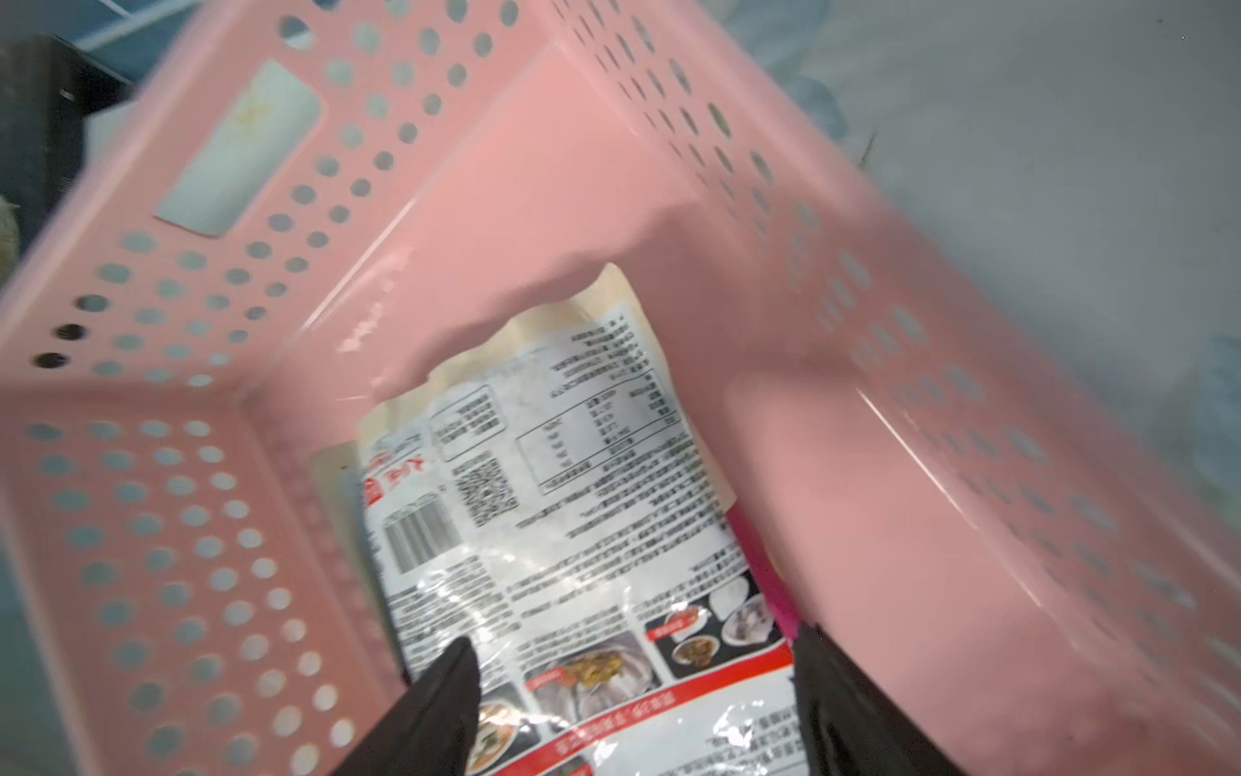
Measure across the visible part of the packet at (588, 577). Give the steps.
Actual span ≈ 13.2 cm
Edges: (405, 667), (730, 509)
Apparent span = sqrt((730 - 405)^2 + (667 - 509)^2) = 361 px
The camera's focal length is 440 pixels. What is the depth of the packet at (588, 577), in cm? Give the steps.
Distance from the camera = focal length * actual span / apparent span = 440 * 13.2 / 361 = 16.1 cm
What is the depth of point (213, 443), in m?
0.207
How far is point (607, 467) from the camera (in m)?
0.150
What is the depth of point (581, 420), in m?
0.152
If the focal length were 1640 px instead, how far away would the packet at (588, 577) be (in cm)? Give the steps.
Distance from the camera = focal length * actual span / apparent span = 1640 * 13.2 / 361 = 60.0 cm
